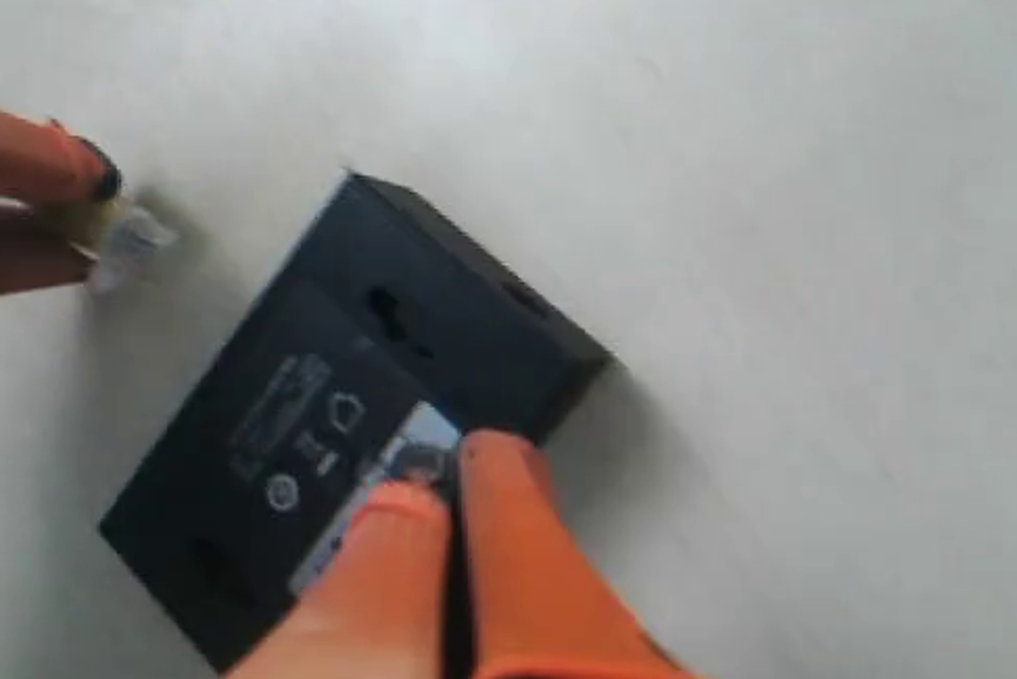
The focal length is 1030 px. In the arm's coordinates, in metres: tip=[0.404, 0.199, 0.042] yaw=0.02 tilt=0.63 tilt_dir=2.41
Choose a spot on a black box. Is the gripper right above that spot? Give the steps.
Black box: at (391, 337)
Spot straight below the gripper: (612, 455)
Gap right in the image: about -0.025 m
Gap up in the image: about 0.019 m
Image right, in the arm's axes = (cos(yaw), sin(yaw)) = (cos(0.02), sin(0.02)) = (1.000, 0.020)
Image up, in the arm's axes = (-sin(yaw), cos(yaw)) = (-0.020, 1.000)
Move = gap right * image right + gap up * image up = -0.025 * (1.000, 0.020) + 0.019 * (-0.020, 1.000) = (-0.025, 0.018) m
Target = tip + move = (0.404, 0.199) + (-0.025, 0.018) = (0.379, 0.217) m
Distance to move = sqrt((-0.025)^2 + 0.018^2) = 0.031 m
Lined up (within 0.02 m)? 0.031 >= 0.02, so no
